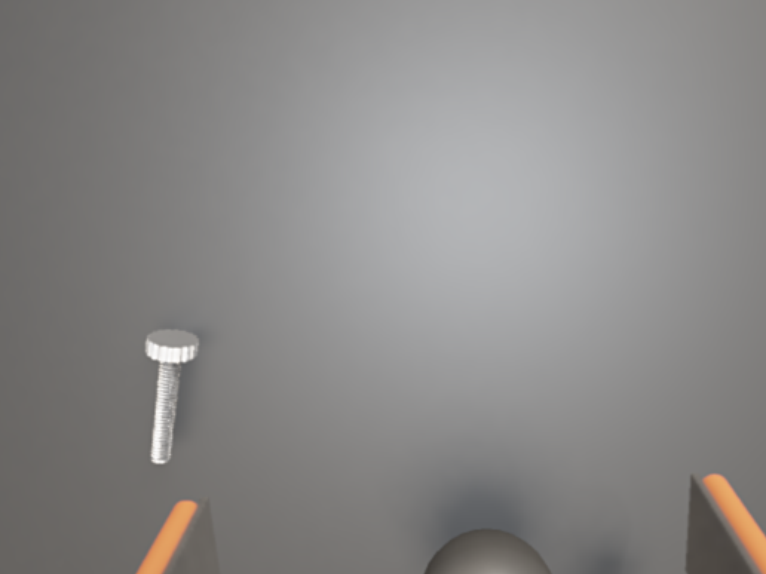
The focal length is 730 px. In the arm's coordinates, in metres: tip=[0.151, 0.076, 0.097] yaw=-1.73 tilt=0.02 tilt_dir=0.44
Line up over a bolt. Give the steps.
Bolt: at (171, 356)
Where the gripper would land: (446, 312)
Error right in the image ≈ -0.078 m
Error up in the image ≈ -0.005 m
Image right, in the arm's axes = (cos(yaw), sin(yaw)) = (cos(-1.73), sin(-1.73)) = (-0.159, -0.987)
Image up, in the arm's axes = (-sin(yaw), cos(yaw)) = (0.987, -0.159)
Move = error right * image right + error up * image up = -0.078 * (-0.159, -0.987) + (-0.005) * (0.987, -0.159) = (0.007, 0.078) m
Goal = tip + move = (0.151, 0.076) + (0.007, 0.078) = (0.158, 0.154) m
Distance to move = sqrt(0.007^2 + 0.078^2) = 0.078 m
Lined up already (within 0.02 m)? 0.078 >= 0.02, so no
